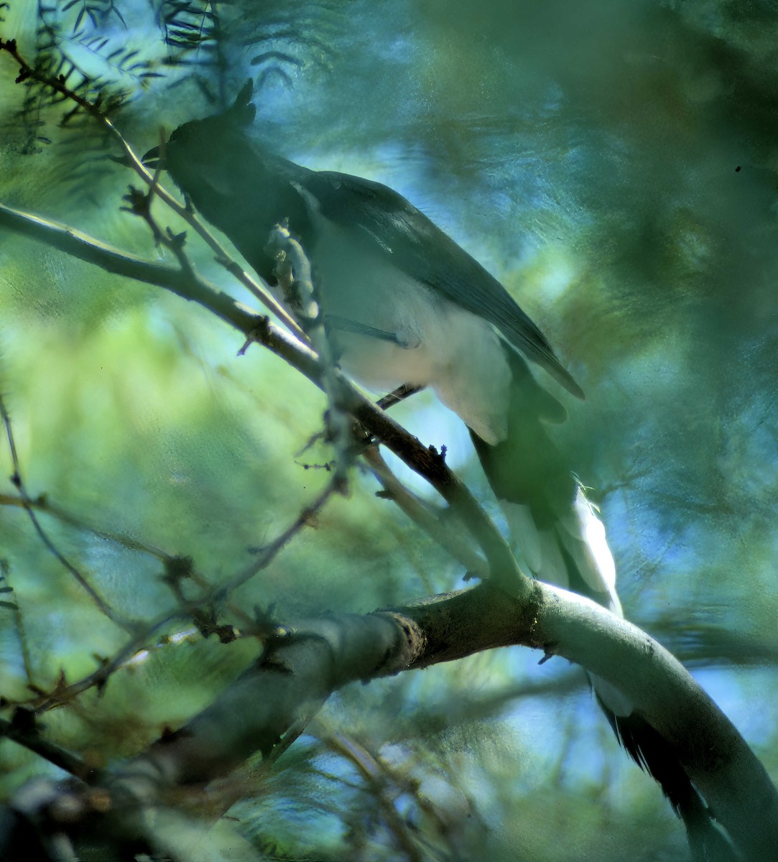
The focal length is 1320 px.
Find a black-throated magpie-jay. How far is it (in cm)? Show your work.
Pixel: (435, 348)
Endpoints: (236, 100), (725, 854)
Span in the image = sqrt((725 - 236)^2 + (854 - 100)^2) = 899 px
Physical span ≈ 49.0 cm
Distance from the camera = focal length * physical span / span in the image = 1320 * 49.0 / 899 = 71.9 cm
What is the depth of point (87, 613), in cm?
64.2
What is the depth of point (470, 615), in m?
0.600
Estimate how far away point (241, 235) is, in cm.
71.3
